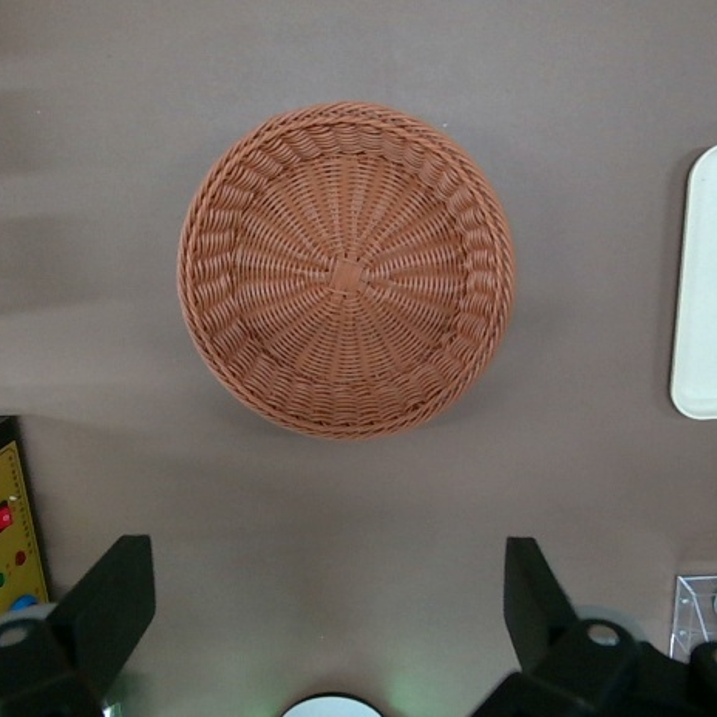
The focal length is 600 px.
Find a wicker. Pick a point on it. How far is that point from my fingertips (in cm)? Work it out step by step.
Where the fingertips would meet: pixel (333, 546), depth ≈ 16.3 cm
Wicker: pixel (348, 268), depth ≈ 55.5 cm
Ahead = object depth - fingertip depth = 55.5 - 16.3 = 39.2 cm
Right of the fingertips ≈ -1.5 cm
Down from the fingertips ≈ -13.2 cm
Distance = √(ahead² + right² + down²) = √(39.2² + (-1.5)² + (-13.2)²) = 41.4 cm
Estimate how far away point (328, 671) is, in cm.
68.7
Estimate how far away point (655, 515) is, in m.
0.64
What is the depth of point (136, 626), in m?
0.14
